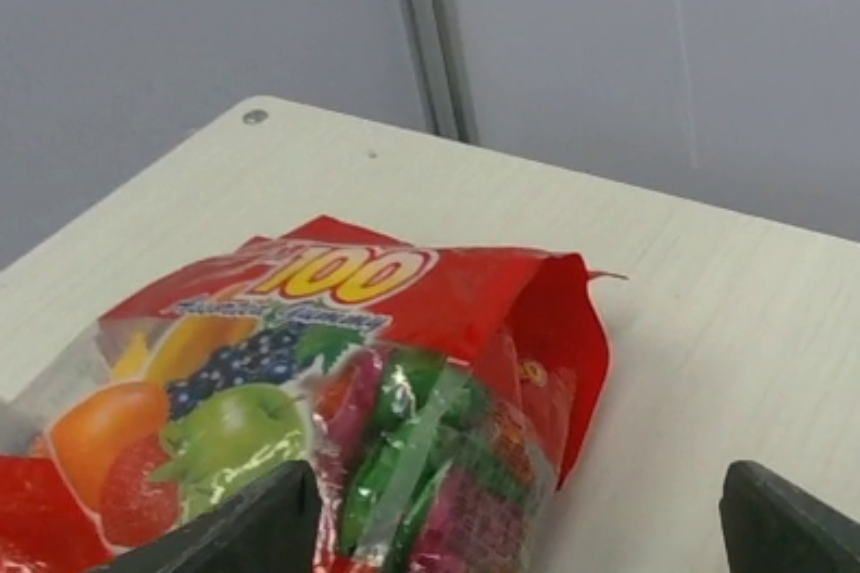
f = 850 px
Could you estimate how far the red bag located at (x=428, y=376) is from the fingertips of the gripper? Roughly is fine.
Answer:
0.05 m.
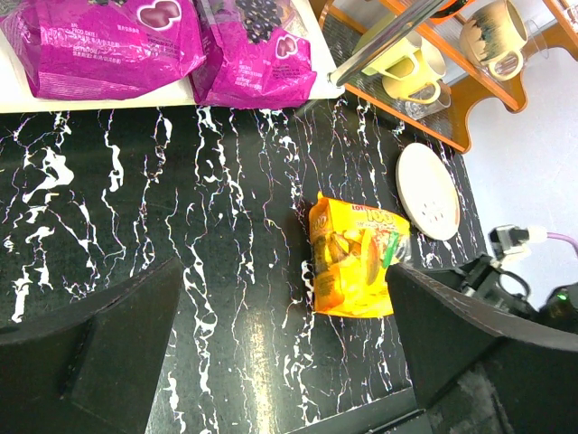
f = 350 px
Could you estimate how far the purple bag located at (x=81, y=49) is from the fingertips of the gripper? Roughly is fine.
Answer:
0.22 m.
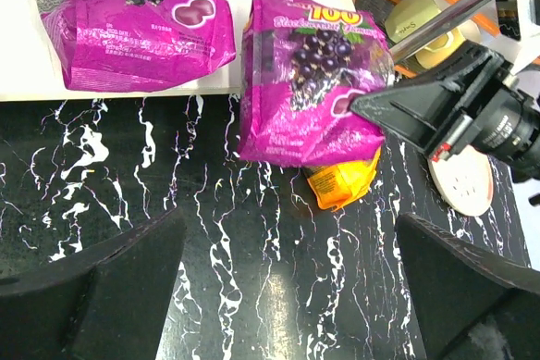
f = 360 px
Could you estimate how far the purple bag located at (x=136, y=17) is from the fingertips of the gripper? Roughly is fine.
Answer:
0.22 m.
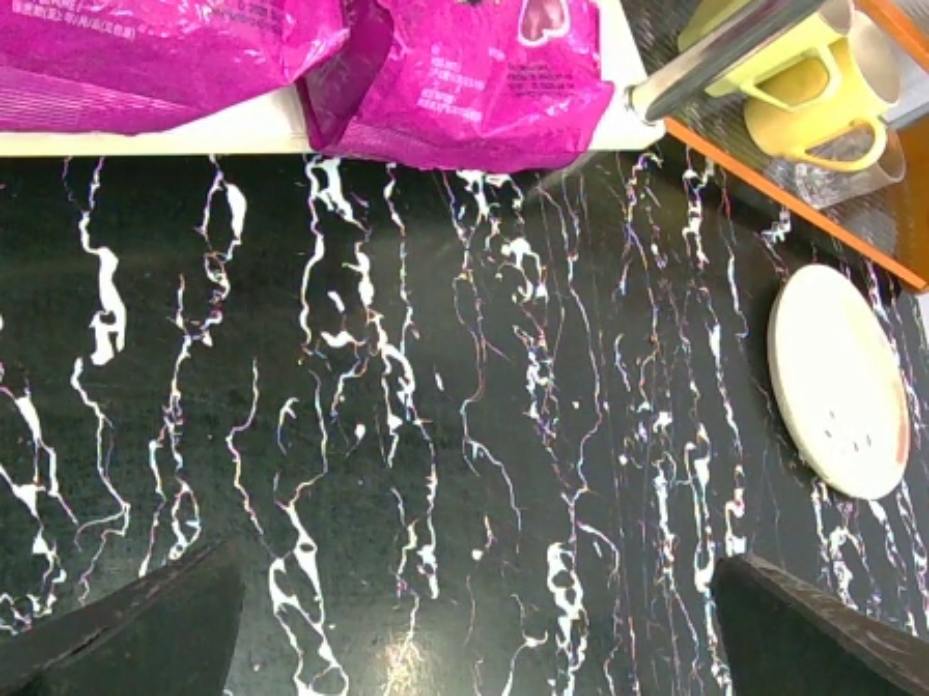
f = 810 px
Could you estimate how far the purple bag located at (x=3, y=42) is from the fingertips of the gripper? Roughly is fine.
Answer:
0.20 m.
